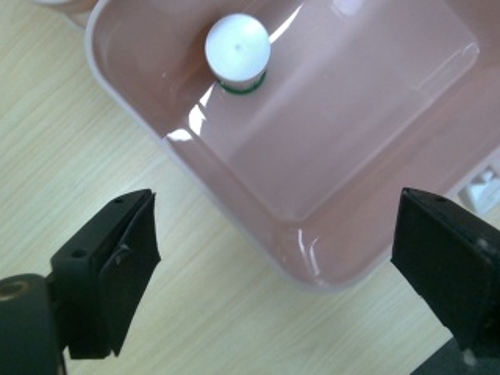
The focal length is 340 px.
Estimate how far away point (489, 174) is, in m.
0.140
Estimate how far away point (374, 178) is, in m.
0.254
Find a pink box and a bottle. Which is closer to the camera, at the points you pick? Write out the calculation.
Pink box: at (347, 147), depth ≈ 26.2 cm
Bottle: at (238, 52), depth ≈ 20.3 cm
Depths: 20.3 < 26.2
Closer: bottle
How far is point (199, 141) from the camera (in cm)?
26.3
